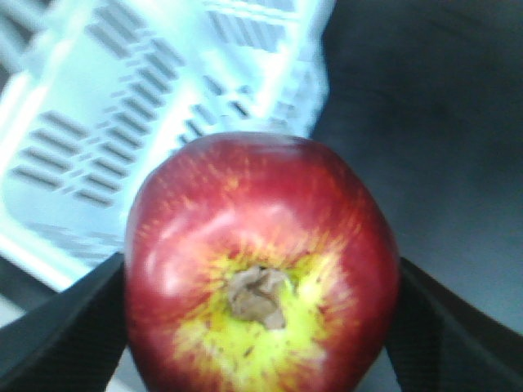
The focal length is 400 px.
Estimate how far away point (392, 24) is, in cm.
40.1
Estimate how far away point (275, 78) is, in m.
0.243
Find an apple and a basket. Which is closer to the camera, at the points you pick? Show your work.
Apple: at (262, 273), depth: about 9.3 cm
Basket: at (124, 81), depth: about 36.4 cm
Comparison: 9.3 < 36.4
Answer: apple
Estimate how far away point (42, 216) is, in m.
0.331
